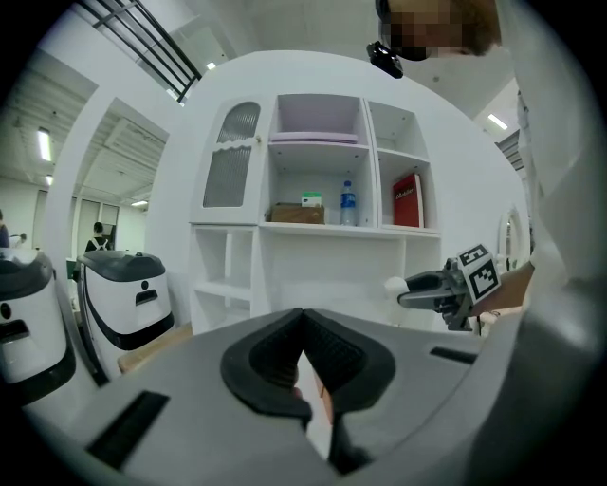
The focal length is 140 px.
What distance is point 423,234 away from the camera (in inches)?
17.75

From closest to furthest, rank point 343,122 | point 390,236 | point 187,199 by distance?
1. point 390,236
2. point 343,122
3. point 187,199

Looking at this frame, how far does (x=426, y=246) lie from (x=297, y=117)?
0.899m

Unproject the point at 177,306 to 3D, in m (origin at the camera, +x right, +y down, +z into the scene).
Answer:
(-1.032, 0.544, 0.903)

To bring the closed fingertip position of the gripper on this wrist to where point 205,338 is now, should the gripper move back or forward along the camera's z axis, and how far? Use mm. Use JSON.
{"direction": "back", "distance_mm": 52}

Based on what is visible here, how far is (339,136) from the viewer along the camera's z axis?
46.7 centimetres

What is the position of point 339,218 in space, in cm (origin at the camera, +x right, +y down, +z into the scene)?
(18.5, -11.0, 69.7)

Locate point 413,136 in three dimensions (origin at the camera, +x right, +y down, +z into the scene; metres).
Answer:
(0.560, -0.524, 0.509)

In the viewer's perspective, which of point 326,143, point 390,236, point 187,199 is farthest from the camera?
point 187,199

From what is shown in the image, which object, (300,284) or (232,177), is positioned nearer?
(232,177)

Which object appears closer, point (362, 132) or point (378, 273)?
point (362, 132)

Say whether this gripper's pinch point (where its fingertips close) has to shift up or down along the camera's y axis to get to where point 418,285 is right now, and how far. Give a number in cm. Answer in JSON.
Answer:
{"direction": "down", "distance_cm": 4.4}

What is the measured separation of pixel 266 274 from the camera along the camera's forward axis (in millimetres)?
570

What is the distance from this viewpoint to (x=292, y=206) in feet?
1.714

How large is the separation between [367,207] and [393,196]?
0.311 metres

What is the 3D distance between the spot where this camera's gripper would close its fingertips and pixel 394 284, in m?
0.224

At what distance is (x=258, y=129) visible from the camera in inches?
18.86

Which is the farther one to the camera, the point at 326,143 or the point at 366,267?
the point at 366,267

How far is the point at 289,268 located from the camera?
735 millimetres

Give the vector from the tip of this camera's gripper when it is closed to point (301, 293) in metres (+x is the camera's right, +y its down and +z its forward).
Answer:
(-0.013, 0.227, 0.616)

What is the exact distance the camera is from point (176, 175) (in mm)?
950

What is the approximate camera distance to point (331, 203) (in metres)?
0.703

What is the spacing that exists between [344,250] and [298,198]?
35.5 cm

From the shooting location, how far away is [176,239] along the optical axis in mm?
925

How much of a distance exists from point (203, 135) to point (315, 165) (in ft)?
3.696

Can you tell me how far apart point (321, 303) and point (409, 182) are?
73.2cm

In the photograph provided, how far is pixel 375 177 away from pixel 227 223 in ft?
1.828
